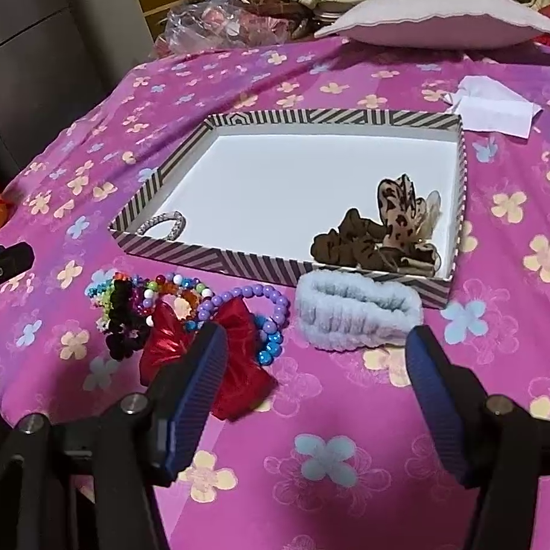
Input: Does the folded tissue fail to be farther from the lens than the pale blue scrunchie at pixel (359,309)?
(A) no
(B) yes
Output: (A)
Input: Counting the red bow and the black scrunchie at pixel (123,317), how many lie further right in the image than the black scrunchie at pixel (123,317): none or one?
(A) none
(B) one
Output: (B)
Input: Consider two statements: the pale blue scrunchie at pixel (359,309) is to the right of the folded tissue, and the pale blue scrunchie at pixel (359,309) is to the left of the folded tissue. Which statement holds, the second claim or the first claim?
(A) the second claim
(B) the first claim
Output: (A)
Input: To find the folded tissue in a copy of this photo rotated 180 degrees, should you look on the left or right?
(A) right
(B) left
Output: (B)
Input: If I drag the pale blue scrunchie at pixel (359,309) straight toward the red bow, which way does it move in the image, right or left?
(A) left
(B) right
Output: (A)
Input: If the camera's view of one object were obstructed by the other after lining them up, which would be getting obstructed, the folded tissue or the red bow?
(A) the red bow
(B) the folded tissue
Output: (B)
